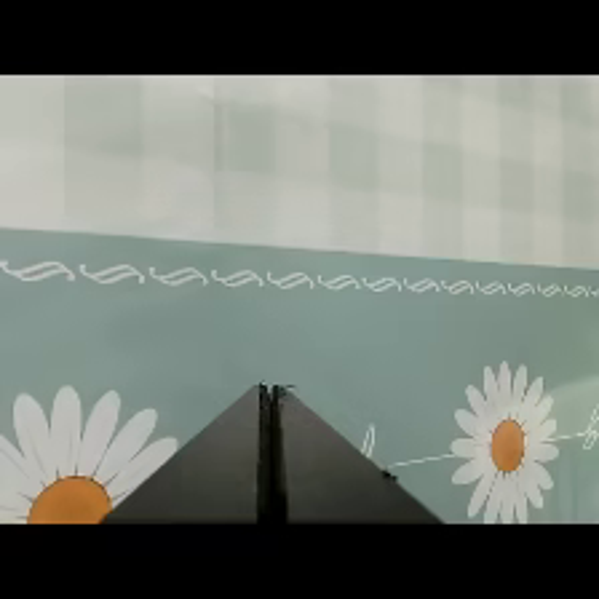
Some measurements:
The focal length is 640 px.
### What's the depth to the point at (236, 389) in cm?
Roughly 35 centimeters from the viewpoint.

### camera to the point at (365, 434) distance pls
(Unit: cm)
About 39 centimeters from the camera.

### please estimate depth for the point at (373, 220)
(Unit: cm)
Roughly 41 centimeters from the viewpoint.

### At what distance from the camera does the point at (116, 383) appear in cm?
The depth is 31 centimeters.

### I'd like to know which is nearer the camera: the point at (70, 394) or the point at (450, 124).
The point at (70, 394) is closer to the camera.

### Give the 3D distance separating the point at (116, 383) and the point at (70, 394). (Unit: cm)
About 2 centimeters, straight-line.

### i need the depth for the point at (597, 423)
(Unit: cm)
Roughly 53 centimeters from the viewpoint.

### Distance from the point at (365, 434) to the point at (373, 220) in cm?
13 centimeters

